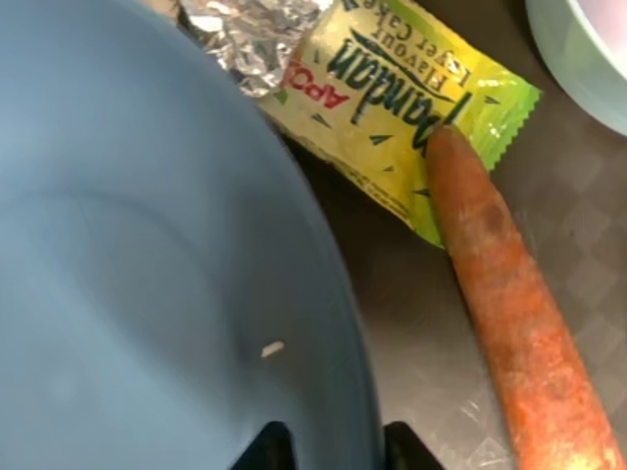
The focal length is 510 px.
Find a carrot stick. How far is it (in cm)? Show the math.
Pixel: (572, 466)
Endpoints: (486, 357), (568, 330)
Span in the image = √((568 - 486)² + (357 - 330)²) = 86 px
Physical span ≈ 2.3 cm
Distance = focal length × physical span / span in the image = 510 × 2.3 / 86 = 13.6 cm
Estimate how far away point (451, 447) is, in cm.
16.0
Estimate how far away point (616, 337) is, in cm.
15.7
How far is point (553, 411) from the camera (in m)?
0.132
